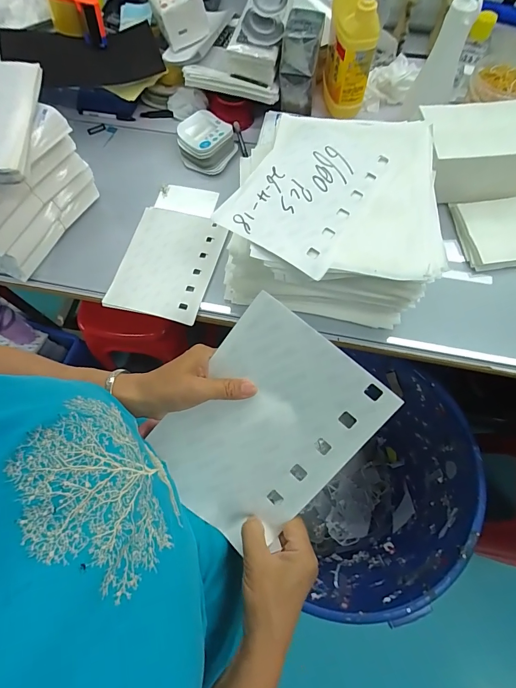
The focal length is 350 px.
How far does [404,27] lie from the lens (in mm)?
809

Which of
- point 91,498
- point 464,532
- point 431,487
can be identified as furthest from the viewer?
point 431,487

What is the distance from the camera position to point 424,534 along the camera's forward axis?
766 mm

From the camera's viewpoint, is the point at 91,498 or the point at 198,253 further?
the point at 198,253

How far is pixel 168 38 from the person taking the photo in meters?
0.674

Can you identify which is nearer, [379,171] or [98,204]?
[379,171]

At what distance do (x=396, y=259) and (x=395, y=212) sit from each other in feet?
0.237

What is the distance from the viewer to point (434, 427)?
79.6 cm

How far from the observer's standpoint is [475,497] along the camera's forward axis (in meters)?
0.659

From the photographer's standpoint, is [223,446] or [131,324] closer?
[223,446]

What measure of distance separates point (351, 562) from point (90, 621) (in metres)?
0.838

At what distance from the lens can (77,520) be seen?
222 millimetres

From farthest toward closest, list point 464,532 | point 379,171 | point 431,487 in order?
point 431,487
point 464,532
point 379,171

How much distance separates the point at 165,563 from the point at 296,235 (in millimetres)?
375

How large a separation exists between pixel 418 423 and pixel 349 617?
43.9cm

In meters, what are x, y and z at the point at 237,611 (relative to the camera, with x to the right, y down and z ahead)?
(-0.020, 0.268, 0.352)

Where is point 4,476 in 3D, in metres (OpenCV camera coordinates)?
(-0.145, 0.076, 0.202)

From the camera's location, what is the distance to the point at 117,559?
0.220m

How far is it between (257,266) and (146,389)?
25.4cm

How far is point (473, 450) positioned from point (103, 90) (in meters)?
1.013

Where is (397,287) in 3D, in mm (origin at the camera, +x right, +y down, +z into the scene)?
(192, -78, 485)

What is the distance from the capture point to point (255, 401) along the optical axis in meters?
0.359

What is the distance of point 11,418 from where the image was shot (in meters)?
0.225
